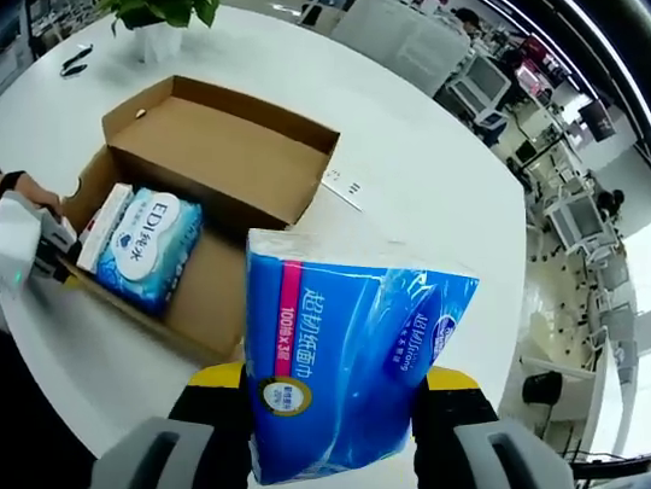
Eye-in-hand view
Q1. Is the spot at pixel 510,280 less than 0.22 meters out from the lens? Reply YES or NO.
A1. NO

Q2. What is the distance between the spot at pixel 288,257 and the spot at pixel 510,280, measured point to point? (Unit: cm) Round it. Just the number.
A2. 62

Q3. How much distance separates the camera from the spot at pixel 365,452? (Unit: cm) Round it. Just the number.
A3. 8

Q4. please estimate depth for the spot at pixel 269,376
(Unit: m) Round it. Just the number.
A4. 0.07

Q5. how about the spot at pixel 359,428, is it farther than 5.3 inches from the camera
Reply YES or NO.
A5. NO

